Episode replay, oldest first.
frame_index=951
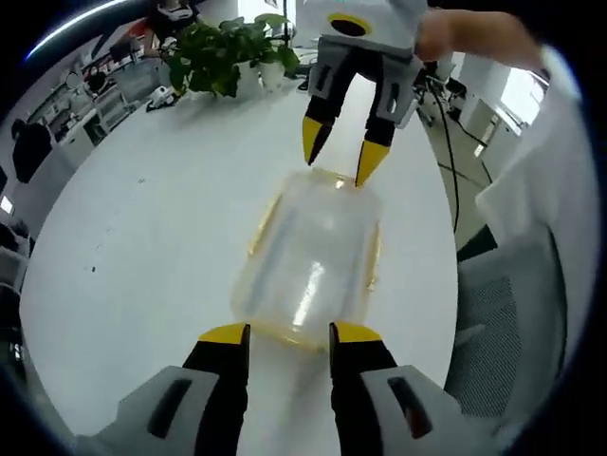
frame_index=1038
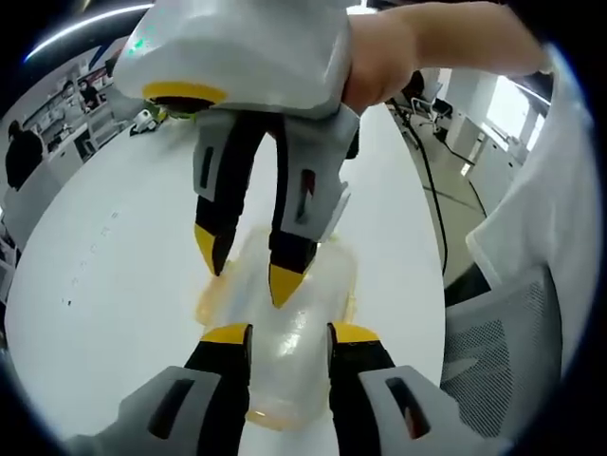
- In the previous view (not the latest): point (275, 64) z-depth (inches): 16.2
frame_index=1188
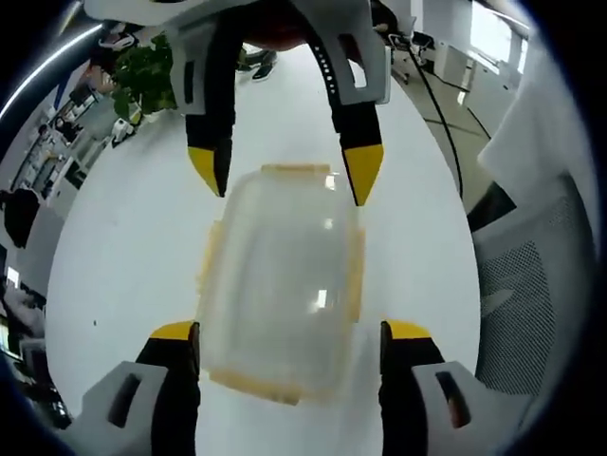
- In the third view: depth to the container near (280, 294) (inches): 7.7
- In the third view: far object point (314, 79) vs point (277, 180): point (314, 79)
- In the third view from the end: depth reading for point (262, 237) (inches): 10.2
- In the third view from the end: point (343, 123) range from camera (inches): 16.3
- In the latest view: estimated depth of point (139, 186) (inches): 12.7
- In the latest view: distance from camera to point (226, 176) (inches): 5.6
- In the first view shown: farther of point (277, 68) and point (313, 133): point (277, 68)
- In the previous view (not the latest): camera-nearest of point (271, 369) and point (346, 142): point (346, 142)
